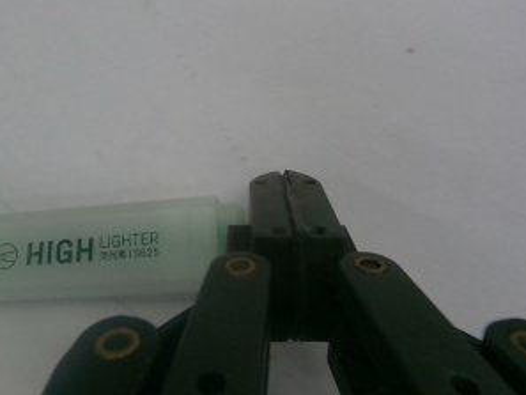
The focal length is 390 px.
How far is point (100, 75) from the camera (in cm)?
13.7
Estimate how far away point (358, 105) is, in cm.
12.8
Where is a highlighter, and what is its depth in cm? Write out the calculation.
Position in the image: (133, 248)
Endpoints: (54, 211), (61, 297)
Span in the image = √((61 - 54)² + (297 - 211)²) = 86 px
Real span ≈ 2.4 cm
Distance = focal length · real span / span in the image = 390 · 2.4 / 86 = 10.9 cm
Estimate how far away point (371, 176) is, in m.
0.123
